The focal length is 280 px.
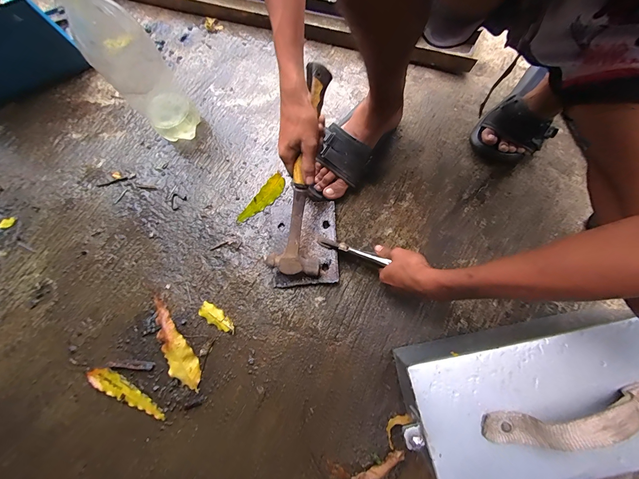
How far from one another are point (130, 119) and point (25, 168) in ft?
0.757

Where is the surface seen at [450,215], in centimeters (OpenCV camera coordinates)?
(25.5, -4.6, 54.9)

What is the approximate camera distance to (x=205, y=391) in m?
0.493

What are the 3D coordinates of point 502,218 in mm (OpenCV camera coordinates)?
(350, -41, 538)

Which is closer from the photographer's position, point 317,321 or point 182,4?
point 317,321

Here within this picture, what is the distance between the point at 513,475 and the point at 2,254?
0.905 meters

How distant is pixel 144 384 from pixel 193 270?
21.3 centimetres

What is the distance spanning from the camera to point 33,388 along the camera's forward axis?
19.74 inches

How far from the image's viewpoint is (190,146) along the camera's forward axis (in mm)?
599

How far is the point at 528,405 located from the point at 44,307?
796 millimetres

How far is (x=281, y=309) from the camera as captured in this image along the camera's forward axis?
1.686 feet

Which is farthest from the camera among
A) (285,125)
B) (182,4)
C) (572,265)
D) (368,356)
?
(182,4)

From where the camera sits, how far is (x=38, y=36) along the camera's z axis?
53.2 centimetres

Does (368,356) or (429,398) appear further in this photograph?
(368,356)

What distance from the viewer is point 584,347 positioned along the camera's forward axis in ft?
1.149

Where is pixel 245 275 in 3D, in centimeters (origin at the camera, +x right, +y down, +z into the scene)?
(-13.9, 6.8, 53.1)

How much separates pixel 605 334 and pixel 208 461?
0.610m

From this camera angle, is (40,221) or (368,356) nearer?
(368,356)

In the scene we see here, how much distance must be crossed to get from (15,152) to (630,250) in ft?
3.188

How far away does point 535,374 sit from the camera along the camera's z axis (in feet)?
1.137

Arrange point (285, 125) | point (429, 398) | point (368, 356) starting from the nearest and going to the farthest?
point (429, 398)
point (285, 125)
point (368, 356)

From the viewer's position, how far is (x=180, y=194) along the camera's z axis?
0.573 metres

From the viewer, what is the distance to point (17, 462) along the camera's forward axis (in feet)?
1.577
